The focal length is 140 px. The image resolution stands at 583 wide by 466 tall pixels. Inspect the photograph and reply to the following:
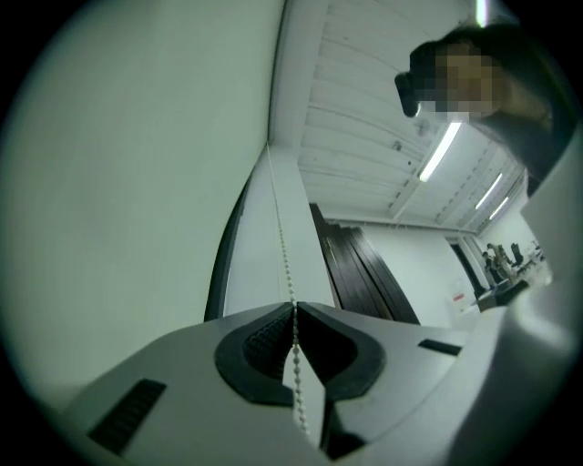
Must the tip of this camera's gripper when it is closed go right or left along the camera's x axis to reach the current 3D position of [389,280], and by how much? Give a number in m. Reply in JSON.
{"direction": "right", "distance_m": 0.446}

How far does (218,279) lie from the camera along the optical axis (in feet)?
0.878

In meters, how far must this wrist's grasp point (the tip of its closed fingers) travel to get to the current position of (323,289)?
0.238

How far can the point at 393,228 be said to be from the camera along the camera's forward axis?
2.335 m

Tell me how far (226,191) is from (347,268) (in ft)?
1.773

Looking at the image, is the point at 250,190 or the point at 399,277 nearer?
the point at 250,190

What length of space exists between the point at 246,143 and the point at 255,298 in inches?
21.08

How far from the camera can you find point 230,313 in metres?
0.254

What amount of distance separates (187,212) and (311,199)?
73.23 inches

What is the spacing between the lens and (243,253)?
35.6cm

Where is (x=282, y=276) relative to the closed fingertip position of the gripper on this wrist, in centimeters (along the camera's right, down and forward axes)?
(-3.3, 5.1, 22.1)

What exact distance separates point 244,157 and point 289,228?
330 millimetres

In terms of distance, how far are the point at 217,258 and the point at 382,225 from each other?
9.085 ft

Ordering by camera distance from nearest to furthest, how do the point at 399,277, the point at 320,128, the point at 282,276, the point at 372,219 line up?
the point at 282,276
the point at 320,128
the point at 399,277
the point at 372,219

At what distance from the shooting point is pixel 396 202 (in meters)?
2.043

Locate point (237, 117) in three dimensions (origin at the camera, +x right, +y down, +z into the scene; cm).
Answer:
(-15.9, -33.3, 30.7)

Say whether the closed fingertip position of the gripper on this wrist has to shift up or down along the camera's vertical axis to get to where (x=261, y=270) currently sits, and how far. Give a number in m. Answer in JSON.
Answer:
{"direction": "down", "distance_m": 0.039}

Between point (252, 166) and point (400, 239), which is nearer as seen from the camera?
point (252, 166)

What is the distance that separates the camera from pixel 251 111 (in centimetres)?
43.3

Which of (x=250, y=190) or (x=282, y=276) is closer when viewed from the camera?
(x=282, y=276)

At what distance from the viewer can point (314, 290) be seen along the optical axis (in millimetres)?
318

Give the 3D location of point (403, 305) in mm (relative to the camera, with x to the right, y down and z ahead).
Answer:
(489, 318, 473)

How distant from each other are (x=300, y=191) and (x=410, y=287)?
2.128 metres

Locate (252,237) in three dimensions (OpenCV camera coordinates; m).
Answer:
(-0.118, 0.009, 0.396)

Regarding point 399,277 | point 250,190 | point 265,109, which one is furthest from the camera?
point 399,277

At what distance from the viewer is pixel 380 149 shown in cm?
138.7

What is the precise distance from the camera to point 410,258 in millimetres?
1896
